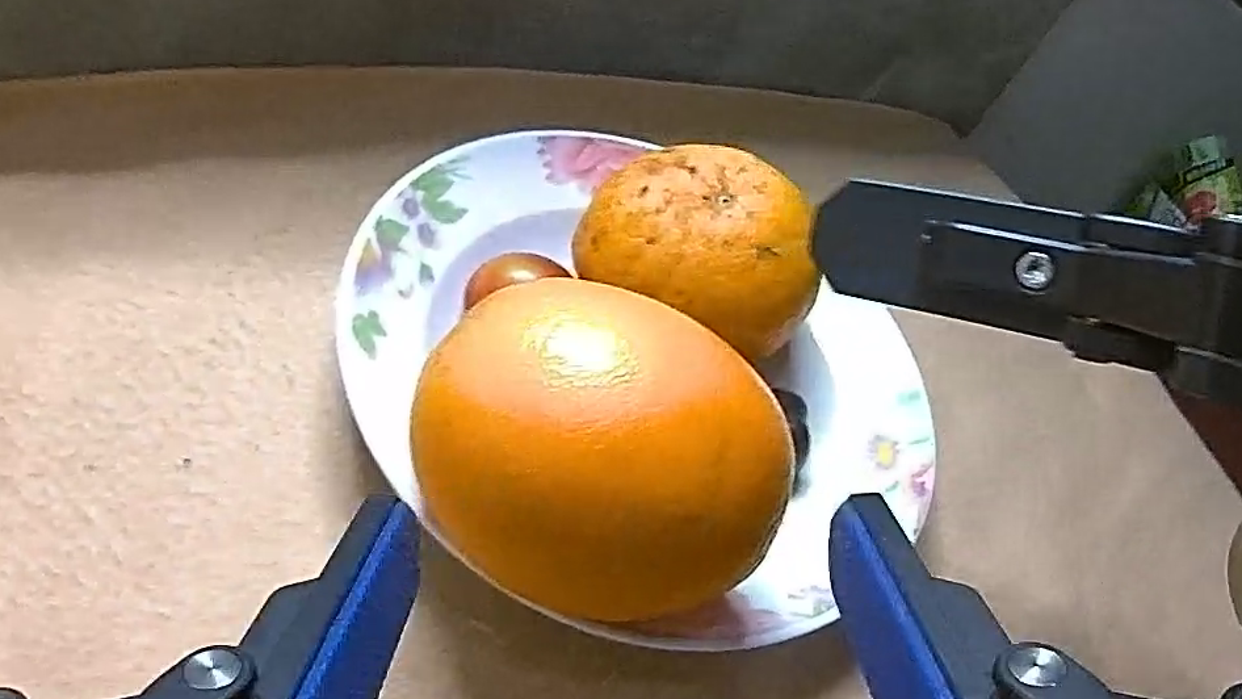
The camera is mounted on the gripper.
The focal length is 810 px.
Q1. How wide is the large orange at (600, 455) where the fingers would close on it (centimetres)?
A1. Approximately 7.2 cm.

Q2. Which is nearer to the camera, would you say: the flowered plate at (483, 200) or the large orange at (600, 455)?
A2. The large orange, it seems.

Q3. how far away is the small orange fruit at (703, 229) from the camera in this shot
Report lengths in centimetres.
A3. The small orange fruit at (703, 229) sits about 22.3 cm away.

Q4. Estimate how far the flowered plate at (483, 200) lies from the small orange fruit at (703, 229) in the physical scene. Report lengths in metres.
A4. ~0.074 m

